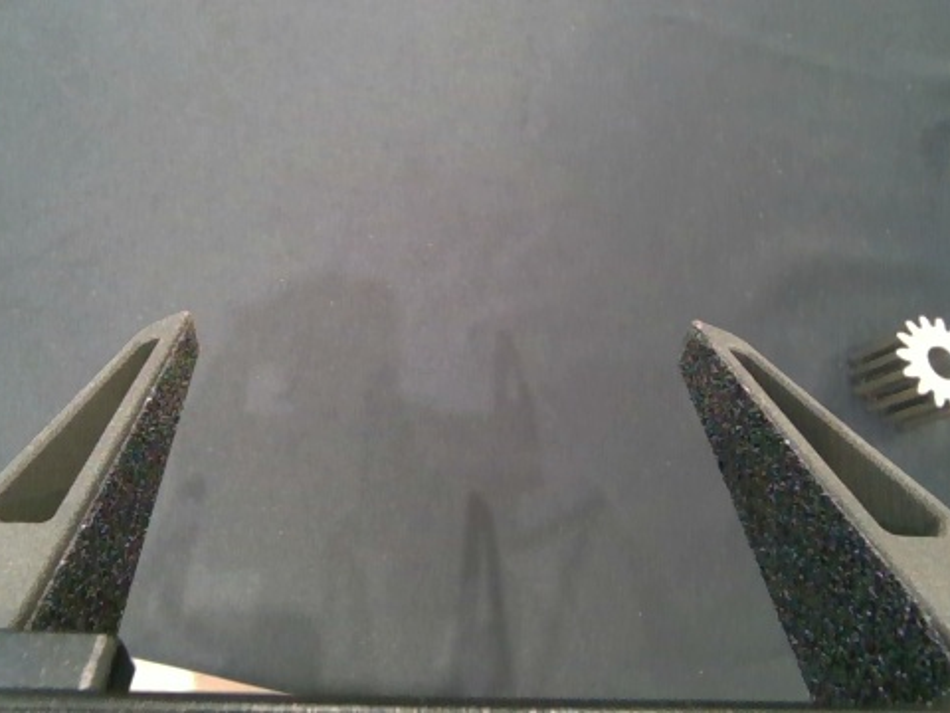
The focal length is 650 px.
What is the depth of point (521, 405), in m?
0.249
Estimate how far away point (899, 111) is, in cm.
35.4
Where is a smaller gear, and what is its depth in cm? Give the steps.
Location: (921, 379)
Edge pixels: (907, 322), (929, 419)
Size in pixels = √((929 - 907)² + (419 - 322)²) = 99 px
Real size ≈ 4.1 cm
Depth = focal length × real size / size in pixels = 650 × 4.1 / 99 = 26.9 cm
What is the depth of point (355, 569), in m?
0.217
